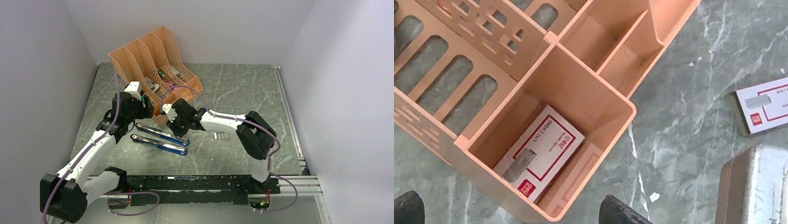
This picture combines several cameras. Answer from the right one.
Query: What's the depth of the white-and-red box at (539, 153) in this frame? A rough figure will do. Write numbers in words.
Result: thirty centimetres
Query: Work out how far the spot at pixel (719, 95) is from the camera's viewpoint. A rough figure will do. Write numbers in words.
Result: thirty-eight centimetres
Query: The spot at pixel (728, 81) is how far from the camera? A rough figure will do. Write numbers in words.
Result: thirty-nine centimetres
